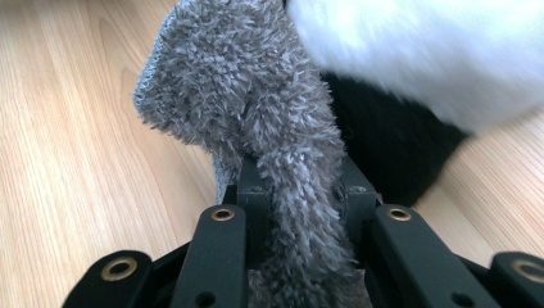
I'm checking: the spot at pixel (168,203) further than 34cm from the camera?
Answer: No
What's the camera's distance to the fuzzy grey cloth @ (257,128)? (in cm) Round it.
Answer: 9cm
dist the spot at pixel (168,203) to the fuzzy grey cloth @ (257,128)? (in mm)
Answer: 102mm
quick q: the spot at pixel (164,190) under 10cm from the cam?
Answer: No
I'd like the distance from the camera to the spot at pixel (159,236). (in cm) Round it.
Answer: 16cm
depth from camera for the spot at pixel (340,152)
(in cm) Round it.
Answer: 9cm
